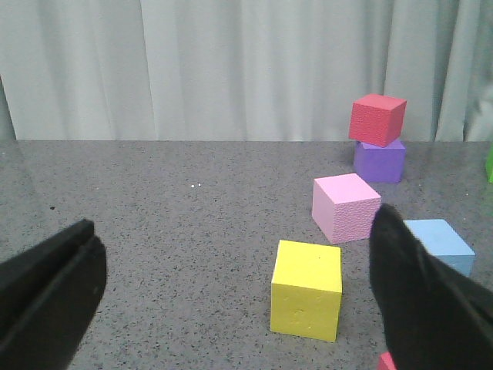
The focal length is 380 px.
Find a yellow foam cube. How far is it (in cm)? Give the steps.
Position in the image: (306, 277)
Edge pixels: (300, 335), (312, 244)
Span in the image = √((312 − 300)² + (335 − 244)²) = 92 px
Real span ≈ 8.2 cm
Depth = focal length × real span ÷ span in the image = 380 × 8.2 ÷ 92 = 33.9 cm
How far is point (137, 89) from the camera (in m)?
0.716
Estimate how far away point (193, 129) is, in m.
0.748
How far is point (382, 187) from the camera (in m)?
0.585
